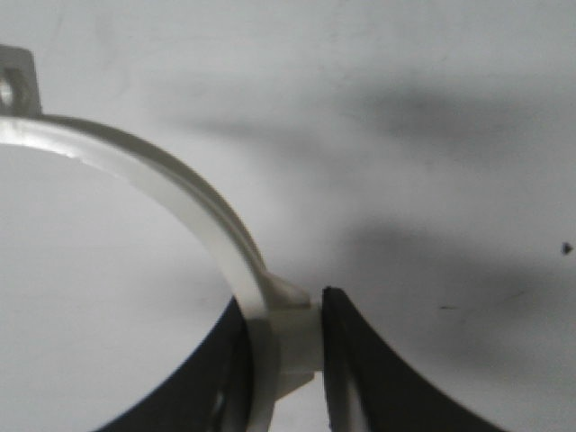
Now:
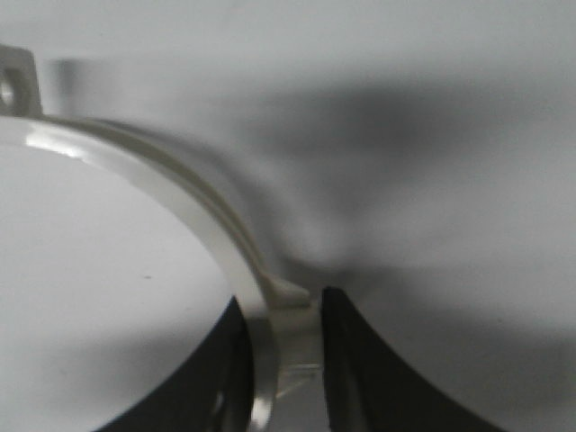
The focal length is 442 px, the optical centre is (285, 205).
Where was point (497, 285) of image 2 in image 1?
[67, 291]
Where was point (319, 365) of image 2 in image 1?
on the gripper
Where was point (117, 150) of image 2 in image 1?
moved
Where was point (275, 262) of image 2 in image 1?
out of view
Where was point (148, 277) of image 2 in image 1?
out of view
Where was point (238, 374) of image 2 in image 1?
on the gripper
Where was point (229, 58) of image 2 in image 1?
out of view
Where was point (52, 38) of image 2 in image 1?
out of view
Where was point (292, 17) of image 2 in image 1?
out of view
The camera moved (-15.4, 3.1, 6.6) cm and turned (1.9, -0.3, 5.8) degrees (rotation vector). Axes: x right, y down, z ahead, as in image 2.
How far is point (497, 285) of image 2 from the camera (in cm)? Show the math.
In image 1: (67, 291)
Lens distortion: small
Without the rotation = (67, 291) rotated by (-1.9, 0.3, -5.8) degrees = (79, 328)
Shift in x = 79 - 497 = -418 px
Pixels from centre = 79 - 285 = -206 px
Depth = (focal length · move right - pixels from centre · move ahead) / shift = (442 · (-15.4) - (-206) · 6.6) / (-418) = (-6806.8 - (-1359.6)) / (-418) = -5447.2 / (-418) = 13.0 cm
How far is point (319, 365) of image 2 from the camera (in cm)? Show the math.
In image 1: it moves with the camera, so can't triangulate
Depth ≈ 7.8 cm
